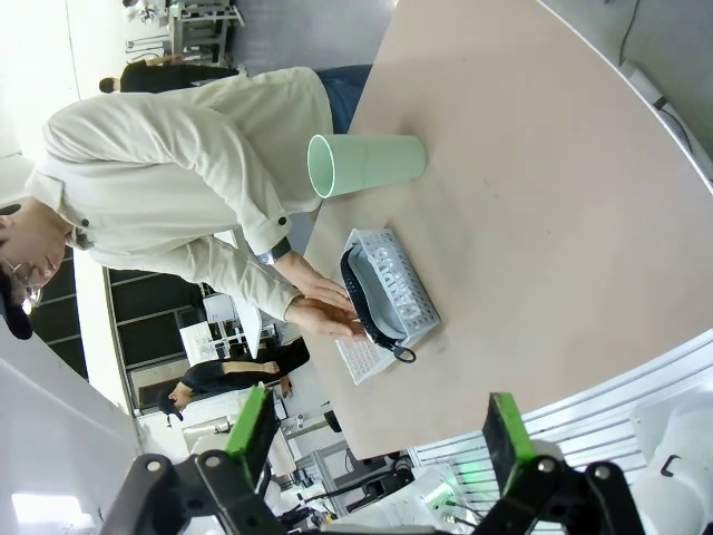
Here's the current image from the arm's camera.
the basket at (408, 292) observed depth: 592 mm.
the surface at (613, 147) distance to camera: 322 mm.
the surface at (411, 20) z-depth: 500 mm.
